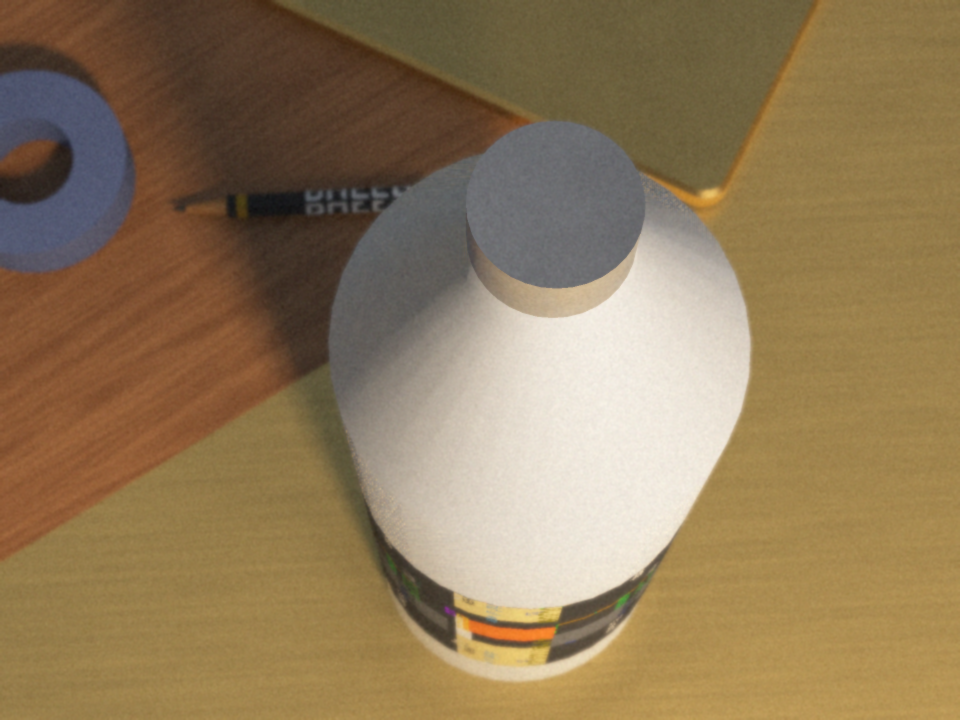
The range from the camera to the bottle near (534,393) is 33.3cm.
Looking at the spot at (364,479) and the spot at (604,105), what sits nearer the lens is the spot at (364,479).
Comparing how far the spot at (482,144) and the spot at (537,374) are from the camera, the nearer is the spot at (537,374).
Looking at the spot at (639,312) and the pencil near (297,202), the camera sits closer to the spot at (639,312).
